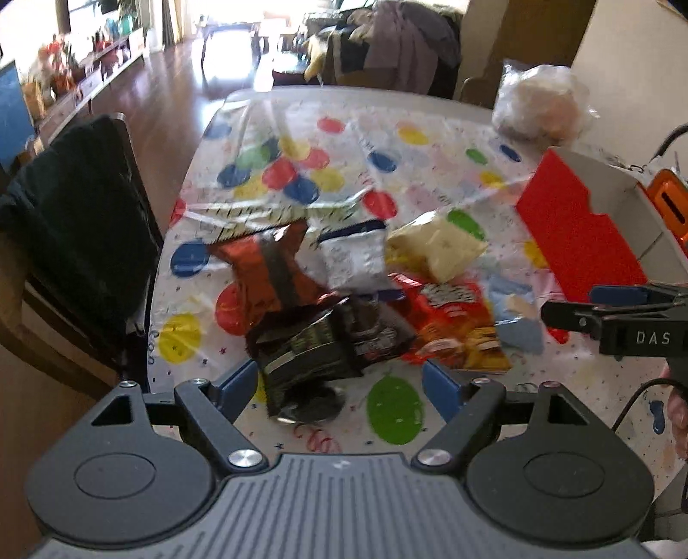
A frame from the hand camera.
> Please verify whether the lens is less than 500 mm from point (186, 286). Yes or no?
Yes
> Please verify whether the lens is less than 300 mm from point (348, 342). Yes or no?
Yes
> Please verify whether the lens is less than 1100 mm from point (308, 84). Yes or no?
No
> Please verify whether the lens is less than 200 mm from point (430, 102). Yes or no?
No
